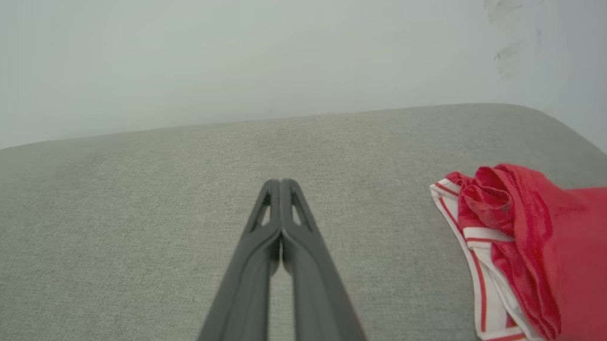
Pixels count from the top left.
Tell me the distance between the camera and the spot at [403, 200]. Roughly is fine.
The distance between the lens and the spot at [403, 200] is 12in.
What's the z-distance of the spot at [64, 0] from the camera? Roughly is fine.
The spot at [64, 0] sits 21in from the camera.
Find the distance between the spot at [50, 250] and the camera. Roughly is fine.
Seen from the camera, the spot at [50, 250] lies at a depth of 11in.
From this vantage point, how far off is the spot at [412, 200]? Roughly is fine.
The spot at [412, 200] appears at a camera distance of 12in.
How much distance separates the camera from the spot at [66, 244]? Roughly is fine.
The z-distance from the camera to the spot at [66, 244] is 11in.
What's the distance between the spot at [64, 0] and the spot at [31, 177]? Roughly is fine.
A string stretched from the spot at [64, 0] to the spot at [31, 177] would measure 16in.
